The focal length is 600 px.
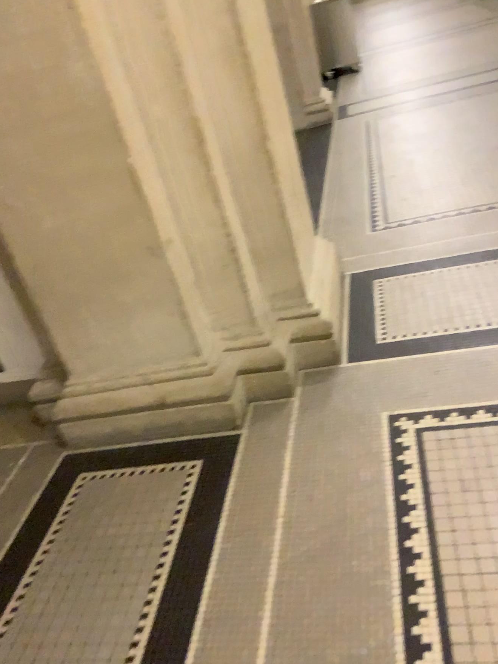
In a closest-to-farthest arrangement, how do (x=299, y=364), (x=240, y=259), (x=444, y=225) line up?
(x=240, y=259)
(x=299, y=364)
(x=444, y=225)

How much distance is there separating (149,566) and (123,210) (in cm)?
109

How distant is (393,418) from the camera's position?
2.04 m

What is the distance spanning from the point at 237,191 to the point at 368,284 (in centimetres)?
101

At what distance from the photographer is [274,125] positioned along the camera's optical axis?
2111mm

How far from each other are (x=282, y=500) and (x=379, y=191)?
271cm

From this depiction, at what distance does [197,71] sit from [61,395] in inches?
51.7

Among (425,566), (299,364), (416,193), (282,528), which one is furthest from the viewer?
(416,193)

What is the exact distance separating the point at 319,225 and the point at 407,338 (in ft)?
5.01

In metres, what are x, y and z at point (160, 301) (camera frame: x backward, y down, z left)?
(-2.09, -0.11, 0.31)

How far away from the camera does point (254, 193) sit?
2.18 m

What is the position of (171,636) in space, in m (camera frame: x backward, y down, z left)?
(-1.55, 0.77, 0.20)

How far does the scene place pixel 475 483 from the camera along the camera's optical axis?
5.59ft

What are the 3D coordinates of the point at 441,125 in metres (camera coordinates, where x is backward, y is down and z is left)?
(-4.92, -1.71, -1.59)

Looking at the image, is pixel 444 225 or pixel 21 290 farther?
pixel 444 225

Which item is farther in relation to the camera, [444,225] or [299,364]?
[444,225]

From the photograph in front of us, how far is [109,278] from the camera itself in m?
2.06

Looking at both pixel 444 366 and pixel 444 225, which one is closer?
pixel 444 366

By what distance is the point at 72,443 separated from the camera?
2.38 metres

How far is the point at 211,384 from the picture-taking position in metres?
2.18

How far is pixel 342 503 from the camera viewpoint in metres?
1.78

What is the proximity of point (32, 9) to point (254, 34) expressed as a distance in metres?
0.76

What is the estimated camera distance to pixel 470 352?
7.30 ft
